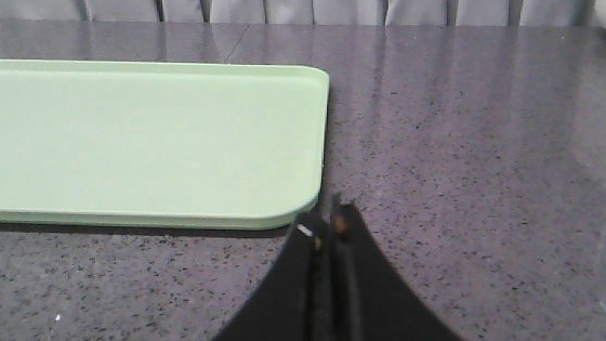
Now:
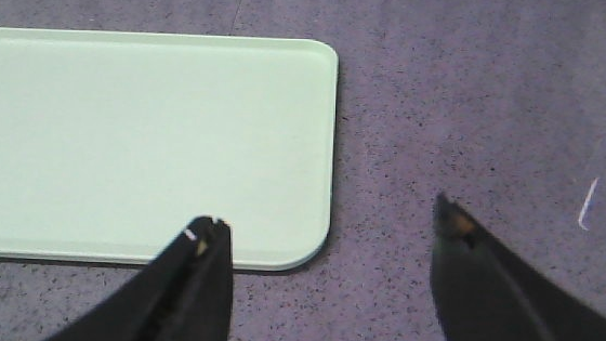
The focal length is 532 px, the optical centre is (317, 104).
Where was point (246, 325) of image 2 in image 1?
[220, 279]
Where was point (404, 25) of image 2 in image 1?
[395, 64]
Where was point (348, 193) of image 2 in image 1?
[342, 175]
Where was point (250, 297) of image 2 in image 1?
[227, 256]
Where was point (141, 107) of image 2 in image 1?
[121, 113]
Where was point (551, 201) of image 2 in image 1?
[566, 181]
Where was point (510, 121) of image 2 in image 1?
[511, 125]
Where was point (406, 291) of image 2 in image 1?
[410, 250]
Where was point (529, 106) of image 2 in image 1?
[530, 115]
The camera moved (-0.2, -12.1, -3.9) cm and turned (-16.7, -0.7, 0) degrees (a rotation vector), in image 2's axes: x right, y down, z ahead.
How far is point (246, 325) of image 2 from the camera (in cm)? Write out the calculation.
Same point in image 1: (220, 279)
Lens distortion: small
Without the rotation = (220, 279) rotated by (16.7, 0.7, 0) degrees = (231, 118)
Parallax in y = 118 − 325 = -207 px
Pixels from centre = 118 − 104 = 14 px
Depth = (focal length × move down − pixels from centre × move ahead) / parallax = (532 × (-12.1) − 14 × (-3.9)) / (-207) = (-6437.2 − (-54.6)) / (-207) = -6382.6 / (-207) = 30.8 cm
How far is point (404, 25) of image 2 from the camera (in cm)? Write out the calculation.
Same point in image 1: (395, 64)
Lens distortion: small
Without the rotation = (395, 64) rotated by (16.7, 0.7, 0) degrees = (407, -100)
Parallax in y = -100 − 25 = -125 px
Pixels from centre = -100 − 104 = -204 px
Depth = (focal length × move down − pixels from centre × move ahead) / parallax = (532 × (-12.1) − (-204) × (-3.9)) / (-125) = (-6437.2 − 795.6) / (-125) = -7232.8 / (-125) = 57.9 cm
